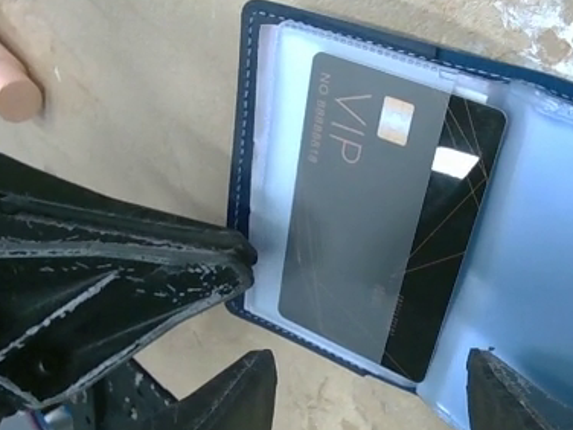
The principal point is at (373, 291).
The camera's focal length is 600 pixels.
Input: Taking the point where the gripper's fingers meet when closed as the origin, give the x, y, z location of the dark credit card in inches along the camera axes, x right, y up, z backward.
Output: (0.3, 2.1, -0.2)
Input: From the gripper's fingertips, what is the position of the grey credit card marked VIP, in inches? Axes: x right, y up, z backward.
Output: (0.0, 2.4, -0.2)
